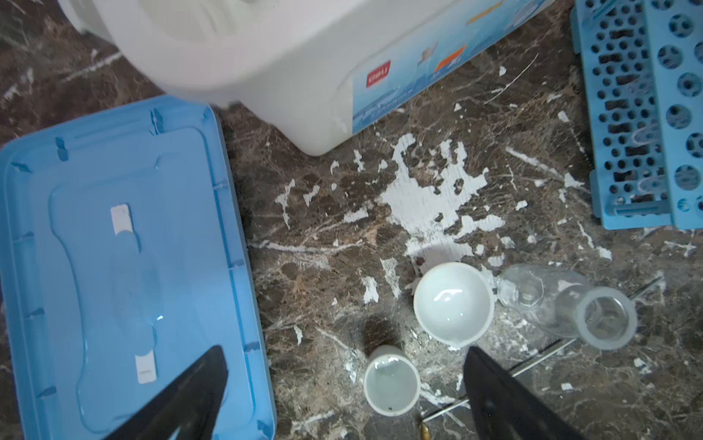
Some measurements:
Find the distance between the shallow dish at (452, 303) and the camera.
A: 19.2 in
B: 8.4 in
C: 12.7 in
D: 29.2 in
B: 8.4 in
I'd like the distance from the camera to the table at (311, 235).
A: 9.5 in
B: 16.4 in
A: 9.5 in
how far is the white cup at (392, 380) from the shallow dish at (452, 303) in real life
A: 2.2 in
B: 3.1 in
B: 3.1 in
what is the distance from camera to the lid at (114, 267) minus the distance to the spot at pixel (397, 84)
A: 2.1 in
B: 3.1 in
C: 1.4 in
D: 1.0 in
B: 3.1 in
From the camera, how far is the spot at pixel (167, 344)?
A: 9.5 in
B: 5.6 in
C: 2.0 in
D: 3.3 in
A: 9.5 in
